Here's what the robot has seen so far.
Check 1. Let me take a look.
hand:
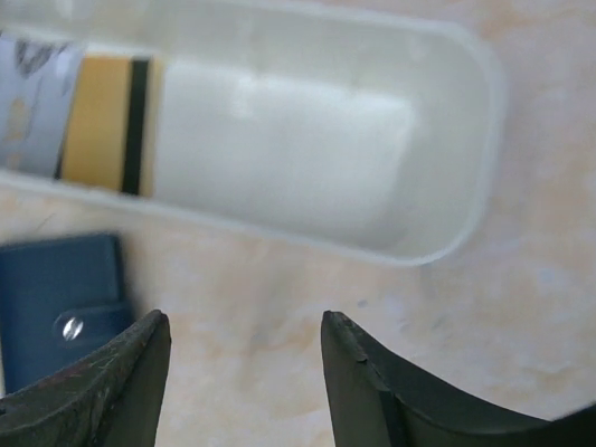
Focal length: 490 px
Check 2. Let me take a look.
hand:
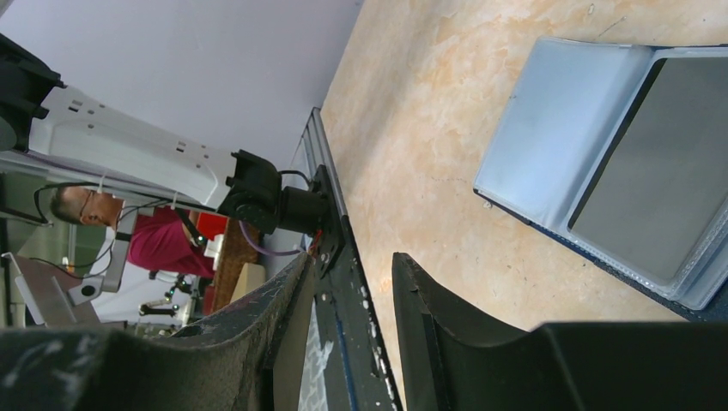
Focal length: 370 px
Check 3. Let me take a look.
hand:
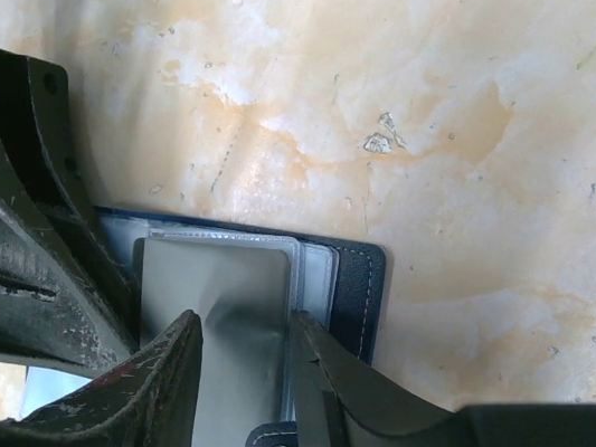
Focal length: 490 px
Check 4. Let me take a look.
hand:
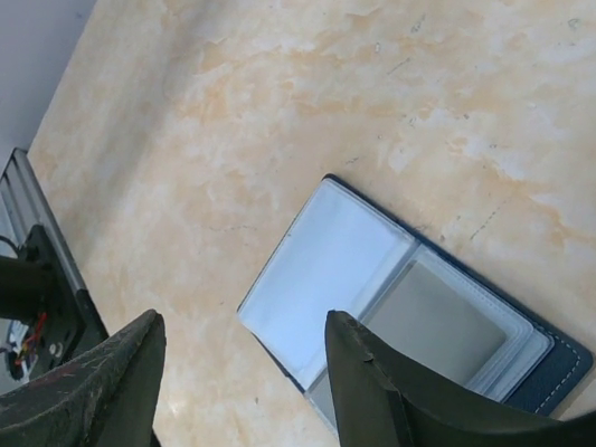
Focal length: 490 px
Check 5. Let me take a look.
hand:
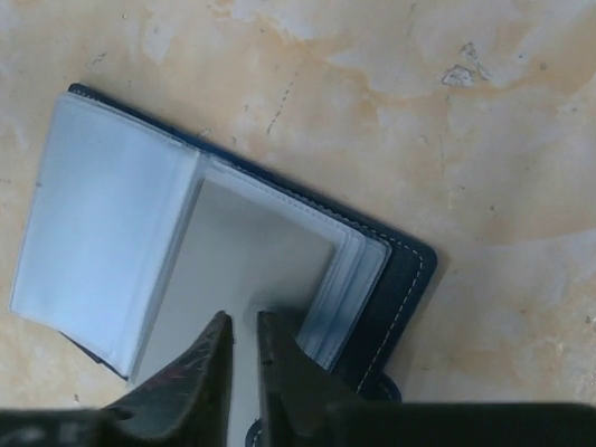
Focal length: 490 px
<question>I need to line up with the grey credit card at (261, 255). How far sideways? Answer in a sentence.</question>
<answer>The left-right offset of the grey credit card at (261, 255) with respect to the end effector is 0.004 m right.</answer>
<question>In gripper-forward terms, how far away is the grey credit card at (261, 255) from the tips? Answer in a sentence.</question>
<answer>Ignoring sideways offset, the grey credit card at (261, 255) is ahead of the fingertips along the tool axis by 0.019 m.</answer>
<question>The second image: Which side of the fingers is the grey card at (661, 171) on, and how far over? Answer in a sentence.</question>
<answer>To be in line with the grey card at (661, 171), the fingertips should slide 0.126 m right.</answer>
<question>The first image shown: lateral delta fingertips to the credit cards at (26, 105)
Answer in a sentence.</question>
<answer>Taken left-right from the claw, the credit cards at (26, 105) are located 0.135 m left.</answer>
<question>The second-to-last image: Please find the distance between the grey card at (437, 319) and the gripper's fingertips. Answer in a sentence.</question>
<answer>From the fingertips, the distance to the grey card at (437, 319) comes to 0.099 m.</answer>
